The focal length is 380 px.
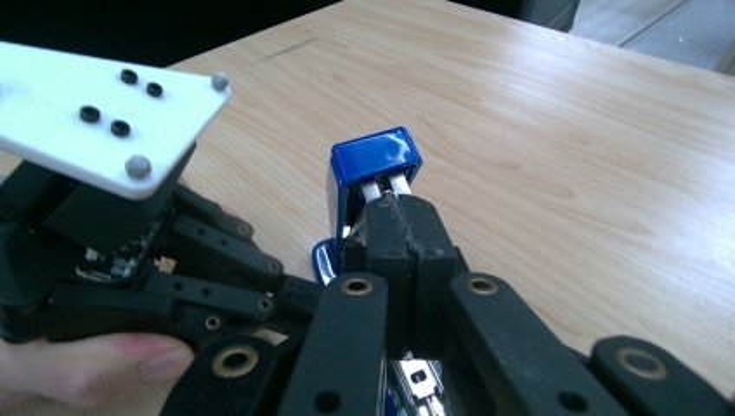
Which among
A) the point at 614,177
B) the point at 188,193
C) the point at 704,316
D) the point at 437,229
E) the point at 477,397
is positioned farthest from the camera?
the point at 614,177

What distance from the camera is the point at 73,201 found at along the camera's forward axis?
0.108 metres

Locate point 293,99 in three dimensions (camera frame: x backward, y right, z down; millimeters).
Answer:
(-365, -70, -105)

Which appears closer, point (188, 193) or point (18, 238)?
point (18, 238)

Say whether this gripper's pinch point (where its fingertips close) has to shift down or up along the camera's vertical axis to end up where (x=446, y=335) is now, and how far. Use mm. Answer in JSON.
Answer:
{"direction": "down", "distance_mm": 19}

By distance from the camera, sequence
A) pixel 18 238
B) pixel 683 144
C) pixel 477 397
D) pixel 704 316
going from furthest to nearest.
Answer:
pixel 683 144 → pixel 704 316 → pixel 18 238 → pixel 477 397

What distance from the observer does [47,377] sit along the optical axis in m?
0.122

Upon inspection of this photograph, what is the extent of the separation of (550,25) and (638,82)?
151.7 centimetres

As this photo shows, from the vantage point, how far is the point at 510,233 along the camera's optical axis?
23.9cm

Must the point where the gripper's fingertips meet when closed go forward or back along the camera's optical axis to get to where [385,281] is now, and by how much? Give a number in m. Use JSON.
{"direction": "back", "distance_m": 0.034}

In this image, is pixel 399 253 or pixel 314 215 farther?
pixel 314 215

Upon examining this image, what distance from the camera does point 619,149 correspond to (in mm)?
290

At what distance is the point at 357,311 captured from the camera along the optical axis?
0.063 meters

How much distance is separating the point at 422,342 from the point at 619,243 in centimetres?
20.7

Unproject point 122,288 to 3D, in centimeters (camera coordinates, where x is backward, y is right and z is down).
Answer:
(-12.4, -8.1, 2.7)

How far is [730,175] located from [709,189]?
0.084 feet

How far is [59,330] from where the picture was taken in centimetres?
12.0

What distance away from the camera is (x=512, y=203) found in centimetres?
25.6

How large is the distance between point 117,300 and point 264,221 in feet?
0.457

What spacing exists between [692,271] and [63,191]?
0.983 feet

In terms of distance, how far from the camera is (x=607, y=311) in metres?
0.199

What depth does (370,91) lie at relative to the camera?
14.53 inches

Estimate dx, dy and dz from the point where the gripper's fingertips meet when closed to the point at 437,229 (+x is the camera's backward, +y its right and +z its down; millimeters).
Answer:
(27, 7, -2)

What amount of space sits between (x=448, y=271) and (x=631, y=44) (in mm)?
2230

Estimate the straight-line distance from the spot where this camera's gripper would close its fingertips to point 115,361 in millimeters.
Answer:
104

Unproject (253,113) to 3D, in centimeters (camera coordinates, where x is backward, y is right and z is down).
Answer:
(-35.2, -10.5, -8.8)

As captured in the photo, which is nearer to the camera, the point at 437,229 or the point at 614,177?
the point at 437,229
